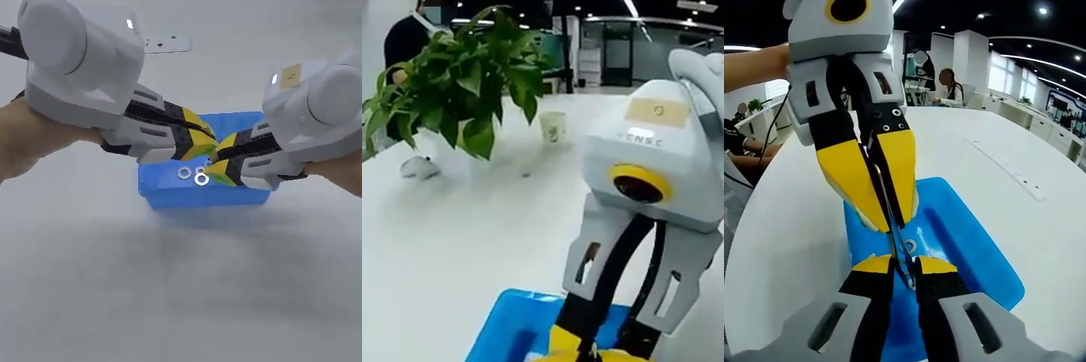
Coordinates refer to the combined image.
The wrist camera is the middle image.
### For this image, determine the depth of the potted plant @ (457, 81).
around 0.404 meters

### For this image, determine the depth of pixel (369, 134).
around 0.420 meters

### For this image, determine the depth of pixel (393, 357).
around 0.209 meters

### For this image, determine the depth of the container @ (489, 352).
around 0.180 meters

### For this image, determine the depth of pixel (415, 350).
around 0.217 meters

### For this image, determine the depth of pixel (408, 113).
around 0.444 meters

